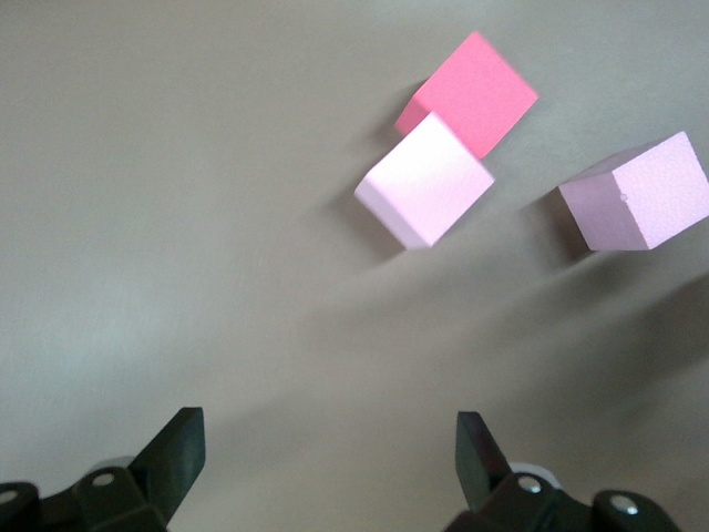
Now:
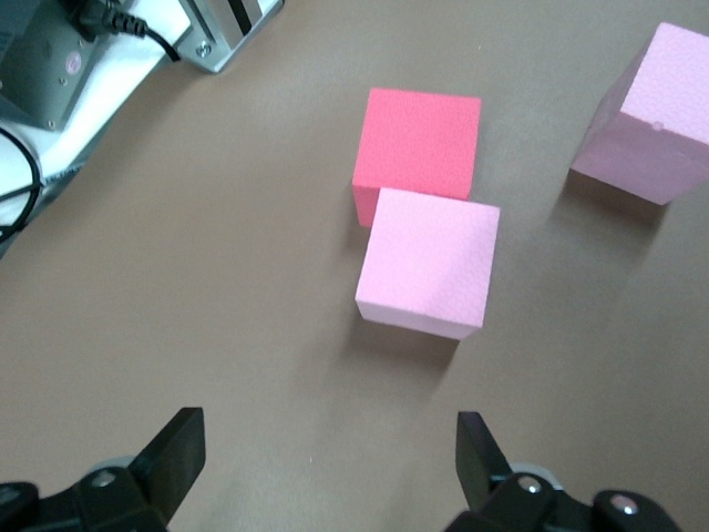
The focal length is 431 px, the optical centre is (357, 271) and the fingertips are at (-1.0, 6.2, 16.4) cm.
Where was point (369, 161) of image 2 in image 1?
[435, 87]
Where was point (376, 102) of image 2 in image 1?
[469, 45]
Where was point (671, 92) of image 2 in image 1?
[649, 182]
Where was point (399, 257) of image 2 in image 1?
[411, 168]
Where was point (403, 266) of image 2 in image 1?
[409, 176]
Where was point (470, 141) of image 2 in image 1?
[510, 121]
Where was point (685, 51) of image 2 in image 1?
[678, 161]
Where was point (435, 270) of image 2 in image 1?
[427, 193]
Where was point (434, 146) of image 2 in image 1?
[485, 108]
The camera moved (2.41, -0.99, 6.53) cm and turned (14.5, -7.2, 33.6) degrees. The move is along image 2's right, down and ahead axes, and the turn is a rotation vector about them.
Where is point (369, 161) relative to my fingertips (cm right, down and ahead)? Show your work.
Same point in image 1: (435, 87)
Lens distortion: small
Corrected for the turn = (435, 87) rotated by (-14.5, 7.2, -33.6) degrees = (402, 172)
Shift in x = 402 - 369 = 33 px
Pixels from centre = 402 - 357 = 45 px
Depth = (focal length * move right - pixels from centre * move ahead) / shift = (431 * 2.41 - 45 * 6.53) / 33 = (1038.71 - 293.85) / 33 = 744.86 / 33 = 22.6 cm
Right of the camera = (x - centre x) * depth / focal length = (369 - 357) * 22.6 / 431 = 0.6 cm
Down from the camera = (y - centre y) * depth / focal length = (161 - 271) * 22.6 / 431 = -5.8 cm
From the fingertips = (right, down, depth) - fingertips = (0.6, -5.8, 22.6) - (-1.0, 6.2, 16.4) = (1.6, -12.0, 6.2) cm
If I closed now, would that point be between the fingertips? no
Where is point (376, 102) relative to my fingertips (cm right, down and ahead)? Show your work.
Same point in image 1: (469, 45)
Lens distortion: small
Corrected for the turn = (469, 45) rotated by (-14.5, 7.2, -33.6) degrees = (406, 126)
Shift in x = 406 - 376 = 30 px
Pixels from centre = 406 - 357 = 49 px
Depth = (focal length * move right - pixels from centre * move ahead) / shift = (431 * 2.41 - 49 * 6.53) / 30 = (1038.71 - 319.97) / 30 = 718.74 / 30 = 24.0 cm
Right of the camera = (x - centre x) * depth / focal length = (376 - 357) * 24.0 / 431 = 1.1 cm
Down from the camera = (y - centre y) * depth / focal length = (102 - 271) * 24.0 / 431 = -9.4 cm
From the fingertips = (right, down, depth) - fingertips = (1.1, -9.4, 24.0) - (-1.0, 6.2, 16.4) = (2.1, -15.6, 7.6) cm
If I closed now, would that point be between the fingertips? no
